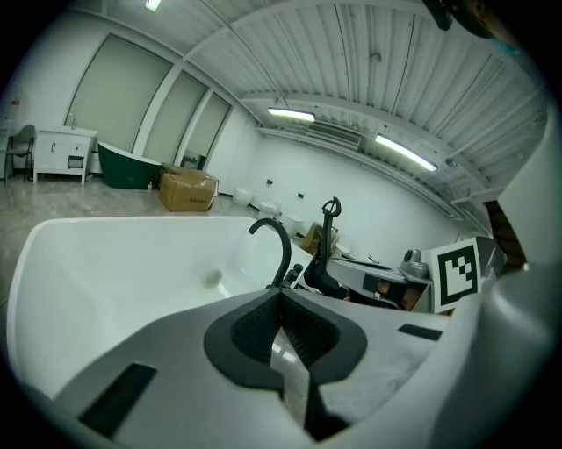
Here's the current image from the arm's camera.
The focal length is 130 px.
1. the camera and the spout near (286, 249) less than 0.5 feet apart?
No.
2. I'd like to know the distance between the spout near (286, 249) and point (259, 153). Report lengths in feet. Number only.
15.4
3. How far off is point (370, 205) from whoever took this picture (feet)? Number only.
9.7
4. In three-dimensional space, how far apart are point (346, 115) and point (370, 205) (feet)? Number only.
7.1
